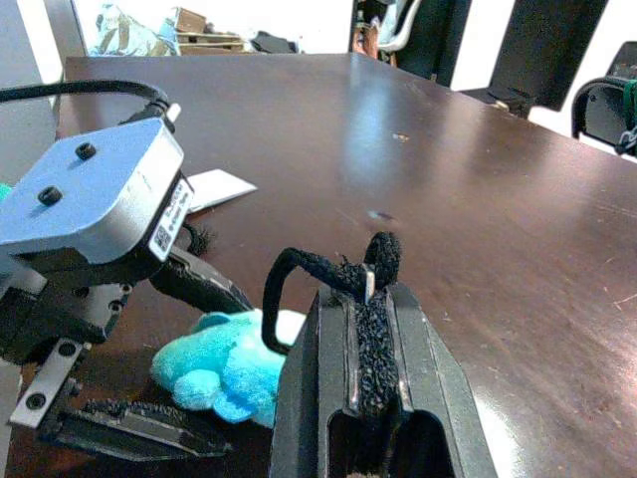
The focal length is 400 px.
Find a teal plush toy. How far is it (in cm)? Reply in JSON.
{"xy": [220, 367], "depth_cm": 18.0}
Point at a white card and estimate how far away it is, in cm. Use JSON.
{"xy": [215, 186], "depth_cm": 39.1}
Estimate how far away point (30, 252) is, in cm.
11.2
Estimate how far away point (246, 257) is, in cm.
30.5
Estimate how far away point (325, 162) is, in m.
0.465
